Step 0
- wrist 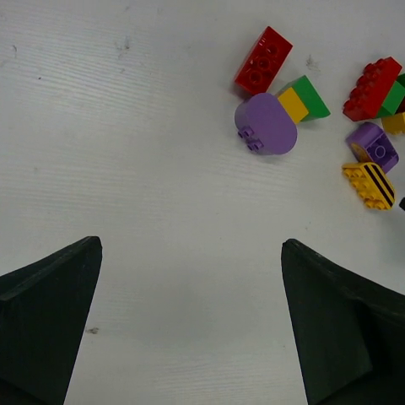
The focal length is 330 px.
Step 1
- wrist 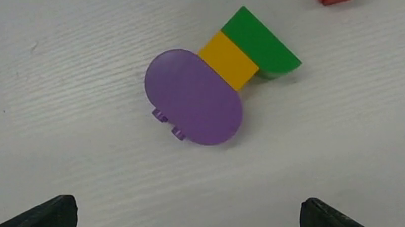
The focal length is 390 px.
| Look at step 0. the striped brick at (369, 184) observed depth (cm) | 35.0 |
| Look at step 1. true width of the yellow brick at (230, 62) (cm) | 1.9 |
